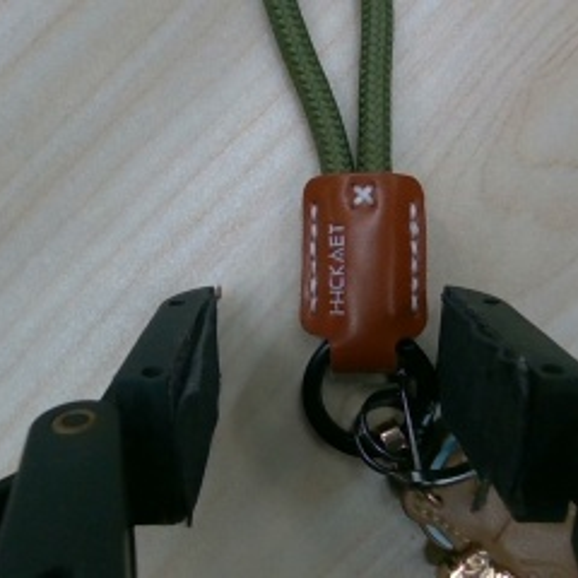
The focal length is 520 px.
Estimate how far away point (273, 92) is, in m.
0.118
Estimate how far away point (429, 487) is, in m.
0.107
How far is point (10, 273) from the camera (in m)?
0.118
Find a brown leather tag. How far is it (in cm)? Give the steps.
Position in the image: (364, 246)
Endpoints: (363, 174), (363, 372)
Apparent span = 372 - 174 = 198 px
Real span ≈ 4.0 cm
Distance = focal length · real span / apparent span = 520 · 4.0 / 198 = 10.5 cm
